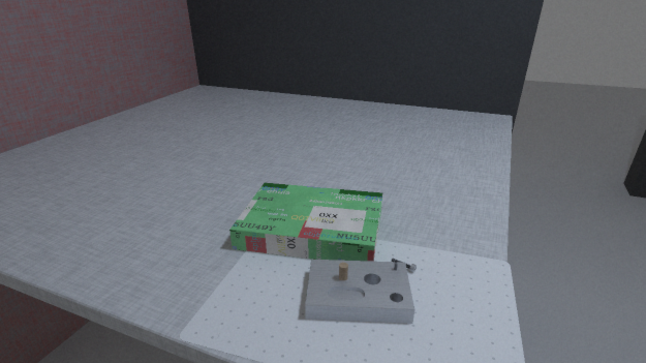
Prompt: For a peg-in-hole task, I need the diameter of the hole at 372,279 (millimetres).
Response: 22 millimeters

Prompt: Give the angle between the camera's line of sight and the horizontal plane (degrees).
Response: 26°

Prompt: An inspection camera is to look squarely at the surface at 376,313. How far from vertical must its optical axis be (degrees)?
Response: 89°

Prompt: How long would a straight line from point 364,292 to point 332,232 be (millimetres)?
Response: 119 millimeters

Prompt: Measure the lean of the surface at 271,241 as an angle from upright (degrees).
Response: 0°

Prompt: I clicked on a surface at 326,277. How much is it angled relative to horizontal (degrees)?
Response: 0°

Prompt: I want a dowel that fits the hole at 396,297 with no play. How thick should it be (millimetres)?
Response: 17 millimeters

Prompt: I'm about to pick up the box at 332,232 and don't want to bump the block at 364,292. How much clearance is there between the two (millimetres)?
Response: 16 millimeters

